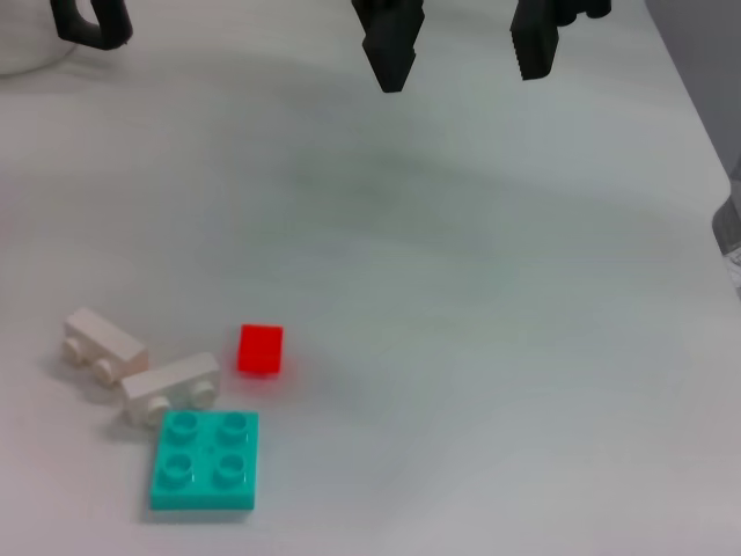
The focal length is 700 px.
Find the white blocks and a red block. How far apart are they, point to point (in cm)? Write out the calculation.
White blocks: at (139, 365), depth ~ 24.8 cm
Red block: at (261, 349), depth ~ 25.9 cm
Difference across the image ~ 4.1 cm
Depth difference = 25.9 - 24.8 = 1.1 cm
Straight-line distance = sqrt(difference across the image**2 + depth difference**2) = sqrt(4.1**2 + 1.1**2) = 4.2 cm
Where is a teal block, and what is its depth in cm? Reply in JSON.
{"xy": [204, 461], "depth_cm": 22.3}
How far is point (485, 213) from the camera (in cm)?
36.1
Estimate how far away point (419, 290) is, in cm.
31.0
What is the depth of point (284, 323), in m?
0.284
